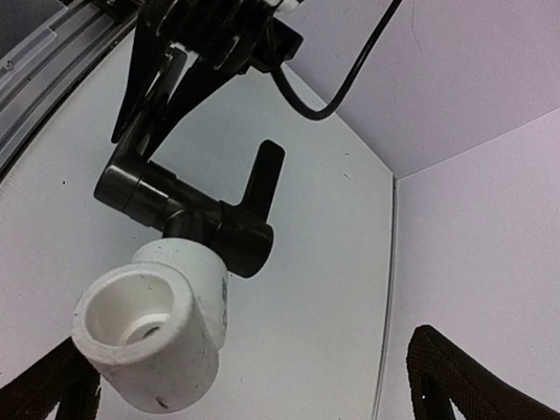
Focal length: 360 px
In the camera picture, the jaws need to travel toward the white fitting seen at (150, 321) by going up.
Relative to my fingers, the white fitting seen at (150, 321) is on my left.
